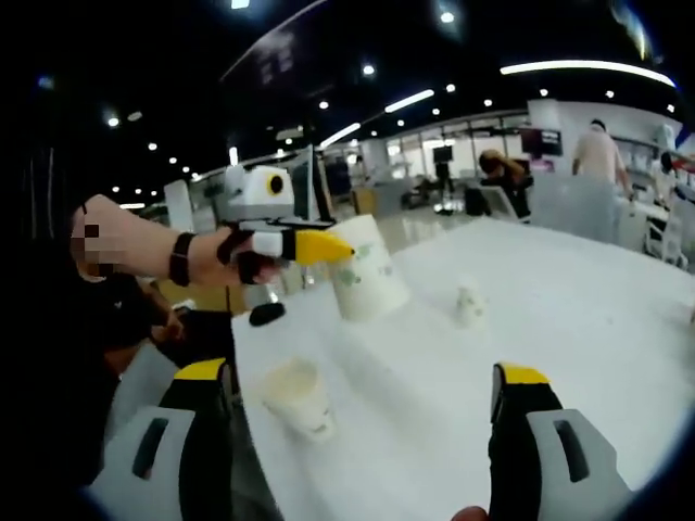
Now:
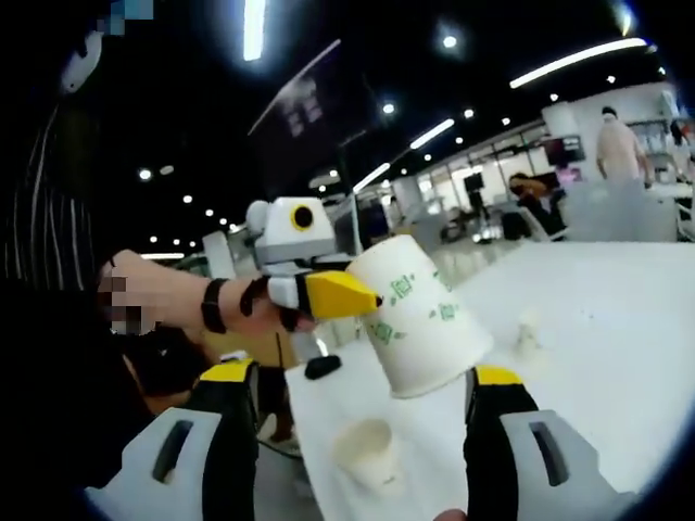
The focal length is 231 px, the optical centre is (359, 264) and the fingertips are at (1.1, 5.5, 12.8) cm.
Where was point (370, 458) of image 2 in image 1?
[295, 398]
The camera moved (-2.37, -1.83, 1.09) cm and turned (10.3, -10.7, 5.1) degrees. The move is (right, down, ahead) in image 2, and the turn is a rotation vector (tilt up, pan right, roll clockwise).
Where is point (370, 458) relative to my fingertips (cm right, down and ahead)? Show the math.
In image 1: (295, 398)
Lens distortion: too large to triangulate
Depth by eye: about 15.8 cm
Right of the camera: about 1.0 cm
Down from the camera: about 18.2 cm
Offset = (right, down, depth) - fingertips = (1.0, 18.2, 15.8) - (1.1, 5.5, 12.8) = (-0.1, 12.7, 3.0) cm
Is that point where the fingertips would close? no
